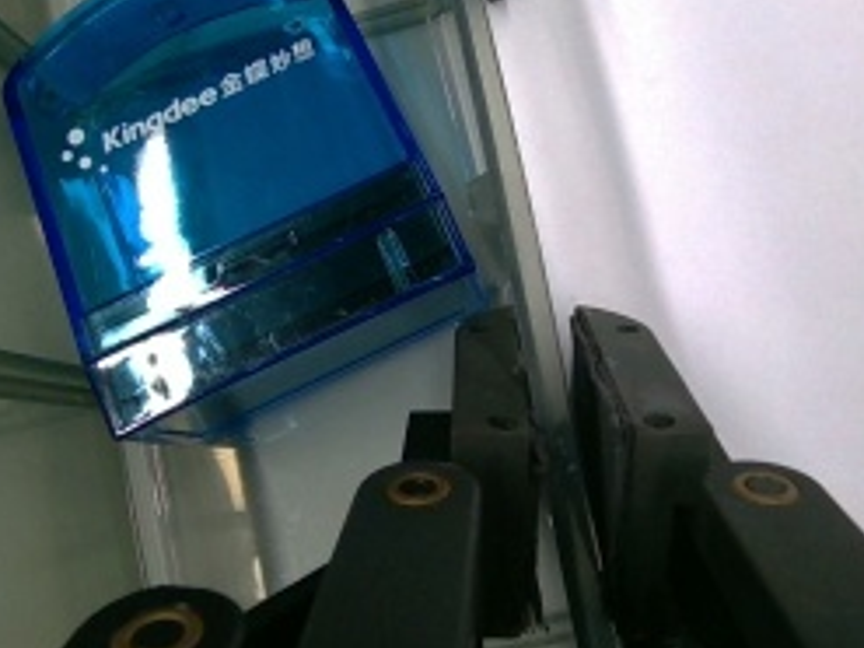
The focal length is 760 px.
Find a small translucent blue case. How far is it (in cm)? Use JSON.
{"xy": [257, 250], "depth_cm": 9.4}
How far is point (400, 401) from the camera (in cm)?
11.4
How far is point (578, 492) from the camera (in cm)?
9.0
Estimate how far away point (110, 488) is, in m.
0.112
